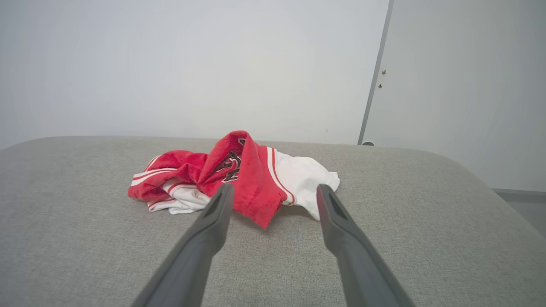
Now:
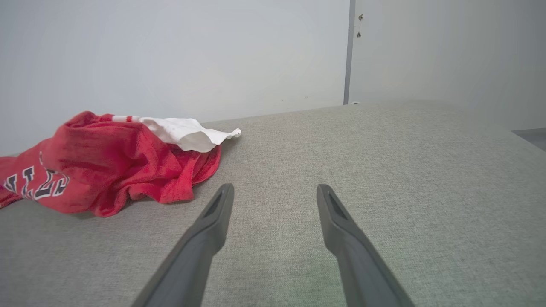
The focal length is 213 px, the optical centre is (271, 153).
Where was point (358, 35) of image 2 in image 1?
[379, 86]
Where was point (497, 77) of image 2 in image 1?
[501, 140]
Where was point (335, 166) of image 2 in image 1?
[345, 195]
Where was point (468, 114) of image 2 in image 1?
[459, 171]
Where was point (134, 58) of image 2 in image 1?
[189, 76]
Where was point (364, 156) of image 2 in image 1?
[368, 191]
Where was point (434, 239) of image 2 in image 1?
[407, 257]
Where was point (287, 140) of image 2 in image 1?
hidden
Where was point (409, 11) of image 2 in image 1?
[426, 73]
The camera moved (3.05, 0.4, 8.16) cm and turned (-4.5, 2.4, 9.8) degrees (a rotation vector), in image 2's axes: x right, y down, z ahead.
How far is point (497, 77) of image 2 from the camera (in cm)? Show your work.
Same point in image 1: (501, 140)
Lens distortion: too large to triangulate
Depth: about 57.0 cm
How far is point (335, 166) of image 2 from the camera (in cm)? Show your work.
Same point in image 1: (345, 195)
Lens distortion: small
Corrected for the turn = (345, 195) rotated by (4.5, -2.4, -9.8) degrees = (339, 165)
Disparity in x = 339 - 335 = 4 px, too small to triangulate
Depth: about 23.0 cm
